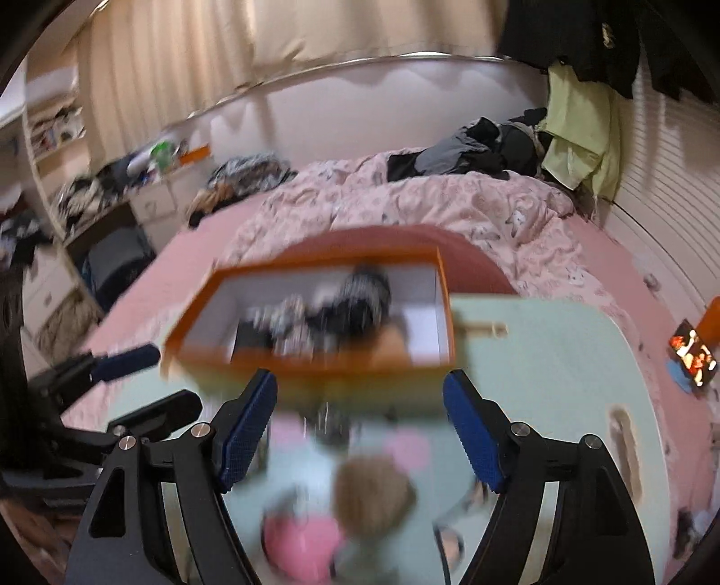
**What distance is pixel <555, 434> from the camera at?
[A] 0.154 m
[B] 0.044 m
[C] 0.066 m
[D] 0.101 m**
A

**Where along the depth axis is pixel <274, 236>, counting from the camera?
[A] 0.640 m
[B] 0.321 m**
A

**More than 0.4 m between the camera and pixel <238, 377>?
[A] No
[B] Yes**
A

